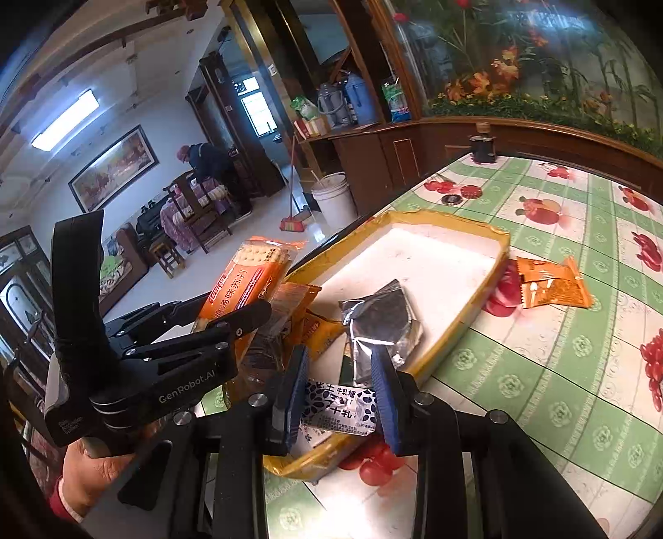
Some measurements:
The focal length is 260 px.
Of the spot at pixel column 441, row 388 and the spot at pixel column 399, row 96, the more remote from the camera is the spot at pixel column 399, row 96.
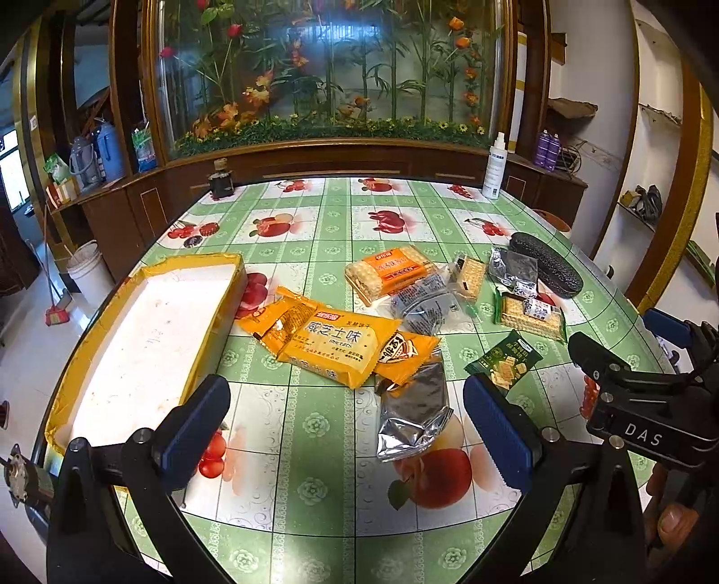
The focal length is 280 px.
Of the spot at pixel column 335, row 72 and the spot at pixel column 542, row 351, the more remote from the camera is the spot at pixel column 335, row 72.
